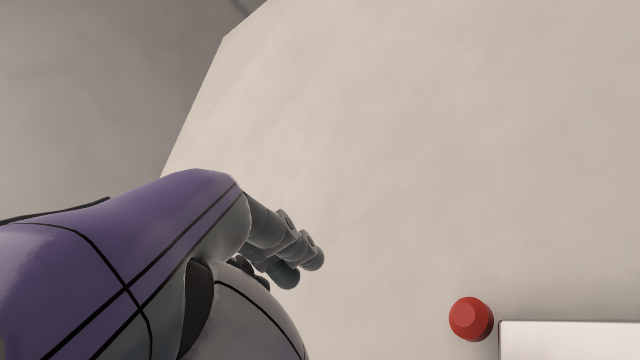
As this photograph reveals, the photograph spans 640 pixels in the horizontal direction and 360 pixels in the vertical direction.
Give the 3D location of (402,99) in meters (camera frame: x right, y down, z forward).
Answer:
(0.101, -0.099, 0.503)

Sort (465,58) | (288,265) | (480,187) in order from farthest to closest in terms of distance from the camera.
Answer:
1. (465,58)
2. (480,187)
3. (288,265)

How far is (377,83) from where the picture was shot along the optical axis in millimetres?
559

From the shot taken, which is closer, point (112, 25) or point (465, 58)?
point (465, 58)

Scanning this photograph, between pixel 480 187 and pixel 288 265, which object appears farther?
pixel 480 187

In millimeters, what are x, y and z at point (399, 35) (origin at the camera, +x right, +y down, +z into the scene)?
(112, -204, 579)

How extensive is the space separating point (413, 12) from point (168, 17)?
191.1 centimetres

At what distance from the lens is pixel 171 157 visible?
3.520ft

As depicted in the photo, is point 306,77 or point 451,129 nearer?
point 451,129

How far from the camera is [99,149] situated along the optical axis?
1.751 metres

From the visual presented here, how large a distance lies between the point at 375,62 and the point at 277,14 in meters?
0.538

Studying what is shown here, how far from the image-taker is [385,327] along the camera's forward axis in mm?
361

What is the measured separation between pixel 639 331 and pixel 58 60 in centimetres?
204.3

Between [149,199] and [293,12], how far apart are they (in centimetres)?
94.1

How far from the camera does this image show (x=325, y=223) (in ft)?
1.610

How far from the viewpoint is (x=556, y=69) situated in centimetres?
36.7

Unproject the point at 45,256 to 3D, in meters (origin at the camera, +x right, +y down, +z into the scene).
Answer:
(-0.041, 0.011, 0.061)

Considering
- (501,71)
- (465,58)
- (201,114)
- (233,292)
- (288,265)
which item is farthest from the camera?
(201,114)

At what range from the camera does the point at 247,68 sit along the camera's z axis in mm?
988

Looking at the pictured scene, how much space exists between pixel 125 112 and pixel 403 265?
1.812m

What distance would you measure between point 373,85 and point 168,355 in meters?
0.527

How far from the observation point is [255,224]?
0.503ft

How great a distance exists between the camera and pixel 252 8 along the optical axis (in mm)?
2508
